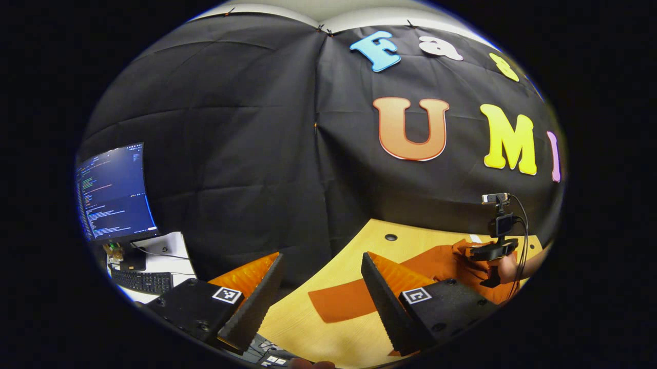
Can you tell how far the spot at pixel (382, 99) is from the camera? (in mm) Digits only.
=> 560
Can you tell how far the spot at pixel (406, 294) is from the camera? (in mm) Digits only.
=> 64
Can you tell how far the spot at pixel (257, 223) is from the camera? (in mm) Digits only.
=> 647
